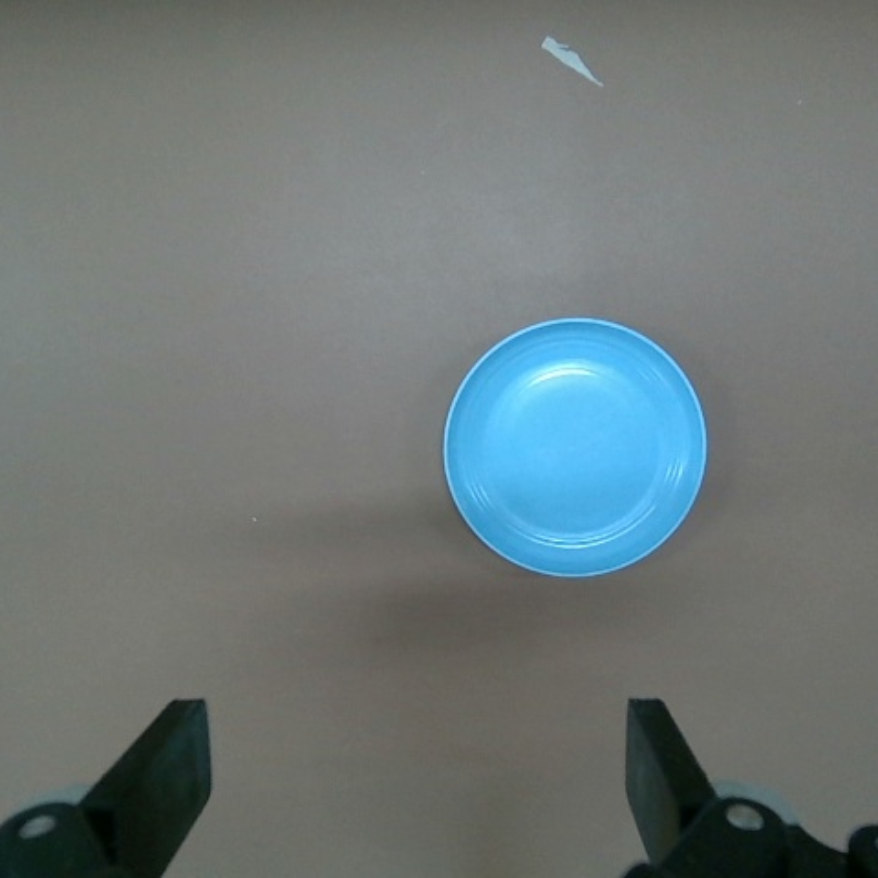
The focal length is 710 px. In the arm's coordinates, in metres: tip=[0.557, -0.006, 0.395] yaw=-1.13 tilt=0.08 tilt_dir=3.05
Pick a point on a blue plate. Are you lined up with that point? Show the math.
Blue plate: pixel (575, 438)
Going straight down, the gripper lands at: (472, 448)
Gap right in the picture ~ 0.080 m
Gap up in the picture ~ 0.005 m
Picture right, in the arm's axes = (cos(yaw), sin(yaw)) = (cos(-1.13), sin(-1.13)) = (0.427, -0.904)
Picture up, in the arm's axes = (-sin(yaw), cos(yaw)) = (0.904, 0.427)
Move = gap right * picture right + gap up * picture up = 0.080 * (0.427, -0.904) + 0.005 * (0.904, 0.427) = (0.039, -0.070) m
New position = tip + move = (0.557, -0.006) + (0.039, -0.070) = (0.596, -0.076) m
Distance to move = sqrt(0.039**2 + (-0.070)**2) = 0.080 m
Lined up (within 0.02 m)? 0.080 >= 0.02, so no
